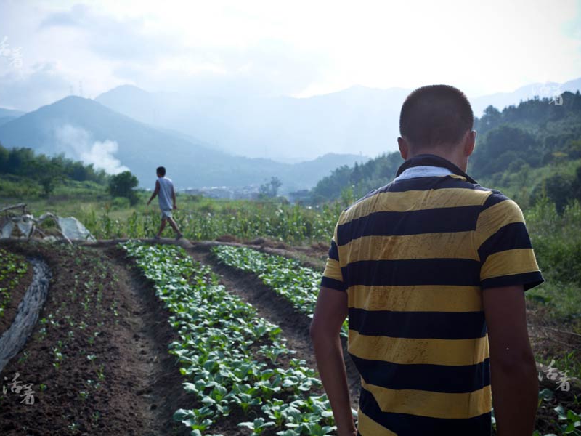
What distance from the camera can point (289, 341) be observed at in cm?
548

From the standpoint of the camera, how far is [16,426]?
3.47 meters

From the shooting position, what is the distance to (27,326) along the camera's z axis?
590cm

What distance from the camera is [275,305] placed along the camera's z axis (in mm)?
6938

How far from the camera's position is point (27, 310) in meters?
6.57

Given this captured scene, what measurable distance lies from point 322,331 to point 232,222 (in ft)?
48.6

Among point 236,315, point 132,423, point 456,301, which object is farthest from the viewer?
point 236,315

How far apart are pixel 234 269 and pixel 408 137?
320 inches

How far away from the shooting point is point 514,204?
46.8 inches

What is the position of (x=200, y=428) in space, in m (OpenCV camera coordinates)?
(-0.72, 1.67, 3.21)

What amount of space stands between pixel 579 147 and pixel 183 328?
89.2ft

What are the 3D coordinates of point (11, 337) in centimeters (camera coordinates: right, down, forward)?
(-384, 165, 553)

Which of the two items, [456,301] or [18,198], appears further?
[18,198]

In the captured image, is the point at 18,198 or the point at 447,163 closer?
the point at 447,163

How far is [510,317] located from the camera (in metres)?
1.17

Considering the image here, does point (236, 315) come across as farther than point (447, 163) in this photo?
Yes

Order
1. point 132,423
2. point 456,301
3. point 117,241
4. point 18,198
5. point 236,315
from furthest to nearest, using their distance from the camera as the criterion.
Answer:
point 18,198
point 117,241
point 236,315
point 132,423
point 456,301

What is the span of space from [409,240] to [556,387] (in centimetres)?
348

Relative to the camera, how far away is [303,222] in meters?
15.9

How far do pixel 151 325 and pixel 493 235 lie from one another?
590 centimetres

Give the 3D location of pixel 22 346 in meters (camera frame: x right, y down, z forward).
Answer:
(-3.46, 1.66, 5.18)

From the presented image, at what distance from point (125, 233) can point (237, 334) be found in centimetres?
1147

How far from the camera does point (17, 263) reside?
933cm
